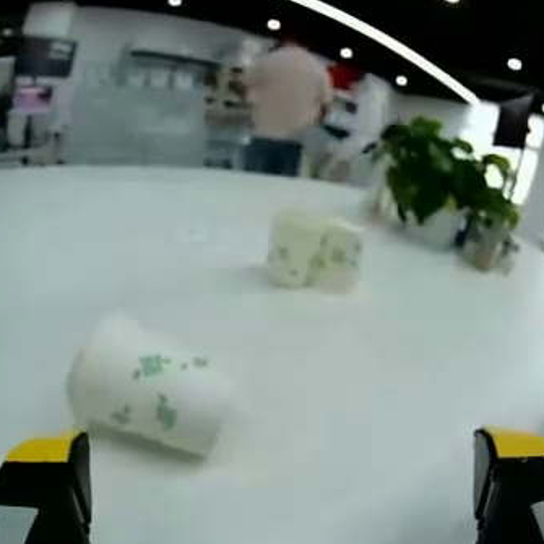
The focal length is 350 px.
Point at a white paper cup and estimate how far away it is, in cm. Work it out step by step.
Pixel: (297, 233)
Edge pixels: (270, 243), (316, 255)
Span in the image = √((316 - 270)² + (255 - 243)²) = 48 px
True span ≈ 5.4 cm
Distance = focal length × true span / span in the image = 350 × 5.4 / 48 = 39.4 cm
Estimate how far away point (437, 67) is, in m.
3.944
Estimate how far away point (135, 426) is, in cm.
15.9
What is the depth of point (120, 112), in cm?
88.8
